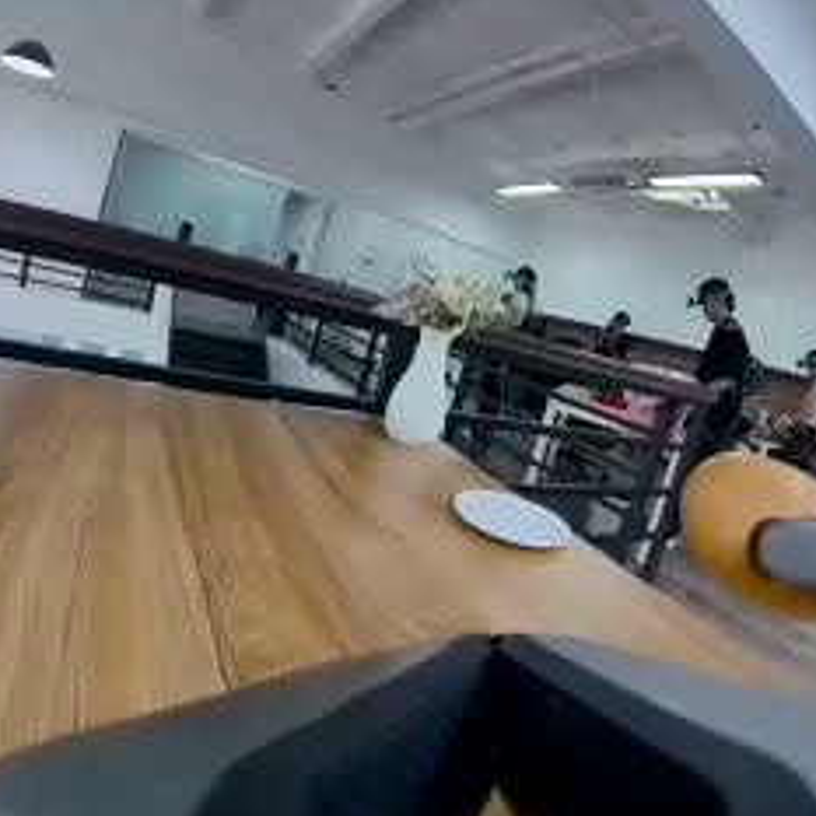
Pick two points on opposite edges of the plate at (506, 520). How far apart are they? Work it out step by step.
True size ~ 15.1 cm
Opposite edges: (455, 497), (566, 541)
Size in pixels = sqrt((566 - 455)**2 + (541 - 497)**2) = 119 px
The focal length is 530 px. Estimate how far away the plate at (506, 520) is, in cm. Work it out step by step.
Depth = focal length * true size / size in pixels = 530 * 15.1 / 119 = 67.3 cm
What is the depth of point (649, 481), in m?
1.986
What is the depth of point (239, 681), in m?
0.273
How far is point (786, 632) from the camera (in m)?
2.158
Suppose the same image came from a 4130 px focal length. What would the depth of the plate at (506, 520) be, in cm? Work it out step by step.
Depth = focal length * true size / size in pixels = 4130 * 15.1 / 119 = 524.1 cm
